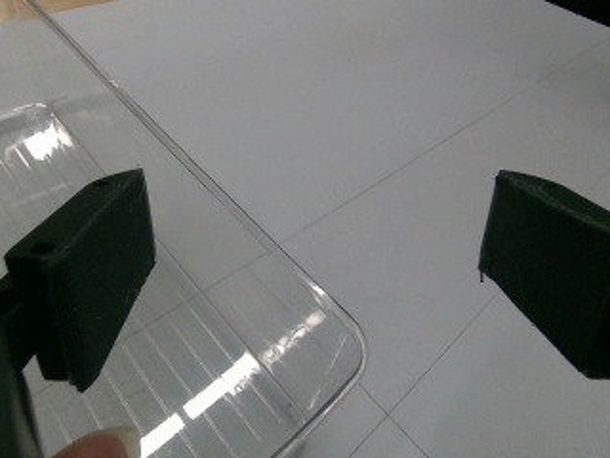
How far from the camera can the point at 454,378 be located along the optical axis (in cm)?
17.8

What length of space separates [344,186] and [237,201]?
0.213ft

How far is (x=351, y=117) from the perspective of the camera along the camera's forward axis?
0.298m

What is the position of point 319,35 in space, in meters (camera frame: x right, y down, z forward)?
(0.013, -0.177, 0.377)

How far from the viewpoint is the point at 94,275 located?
73 millimetres

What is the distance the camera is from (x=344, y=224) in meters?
0.225

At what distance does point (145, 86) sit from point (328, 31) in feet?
0.620

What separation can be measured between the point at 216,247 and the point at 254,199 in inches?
1.53

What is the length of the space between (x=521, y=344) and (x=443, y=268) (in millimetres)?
50

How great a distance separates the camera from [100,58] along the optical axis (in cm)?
29.8

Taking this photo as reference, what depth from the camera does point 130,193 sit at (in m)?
0.087

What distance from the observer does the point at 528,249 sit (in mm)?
85

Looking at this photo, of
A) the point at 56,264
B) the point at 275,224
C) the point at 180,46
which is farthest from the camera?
the point at 180,46

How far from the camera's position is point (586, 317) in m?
0.074

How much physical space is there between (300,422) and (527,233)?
109mm

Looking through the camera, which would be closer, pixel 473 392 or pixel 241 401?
pixel 241 401

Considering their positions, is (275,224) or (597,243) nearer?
(597,243)

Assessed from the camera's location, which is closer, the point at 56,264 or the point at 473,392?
the point at 56,264

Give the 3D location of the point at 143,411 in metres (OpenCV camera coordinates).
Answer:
(-0.058, 0.066, 0.146)

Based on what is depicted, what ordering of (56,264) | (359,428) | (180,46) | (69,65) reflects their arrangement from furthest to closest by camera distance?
(180,46) → (69,65) → (359,428) → (56,264)

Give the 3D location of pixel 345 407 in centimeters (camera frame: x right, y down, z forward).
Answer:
(1.6, 7.0, 16.1)

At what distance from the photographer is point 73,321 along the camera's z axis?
0.067 meters

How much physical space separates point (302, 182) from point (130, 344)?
0.421 ft
